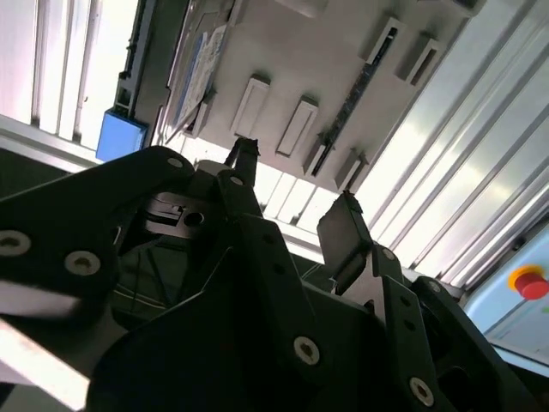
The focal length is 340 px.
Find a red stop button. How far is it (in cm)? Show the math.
Pixel: (527, 281)
Edges: (528, 265), (528, 299)
Apparent size = 299 - 265 = 34 px
Physical size ≈ 3.6 cm
Distance from the camera = focal length × physical size / apparent size = 340 × 3.6 / 34 = 36.0 cm
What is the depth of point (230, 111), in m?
0.309
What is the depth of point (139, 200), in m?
0.085
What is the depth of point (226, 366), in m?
0.064
